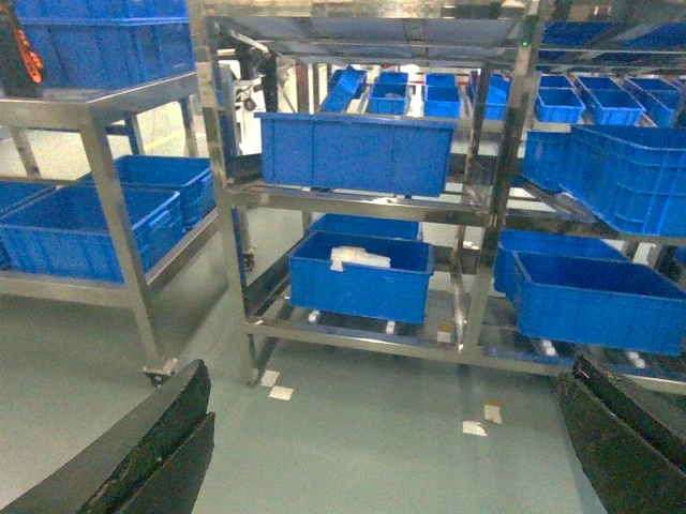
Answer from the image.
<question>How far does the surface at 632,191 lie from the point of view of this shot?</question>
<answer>The camera is 31.4 in from the surface at 632,191.</answer>
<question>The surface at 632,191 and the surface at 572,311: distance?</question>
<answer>Roughly 19.2 in.</answer>
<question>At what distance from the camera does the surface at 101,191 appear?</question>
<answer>Looks like 41.2 in.</answer>
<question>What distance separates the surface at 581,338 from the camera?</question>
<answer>About 48.5 in from the camera.</answer>
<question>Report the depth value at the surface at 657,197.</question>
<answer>I'd estimate 31.0 in.</answer>
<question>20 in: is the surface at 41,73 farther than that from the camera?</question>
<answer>yes</answer>
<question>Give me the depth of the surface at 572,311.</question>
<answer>It's 47.2 in away.</answer>
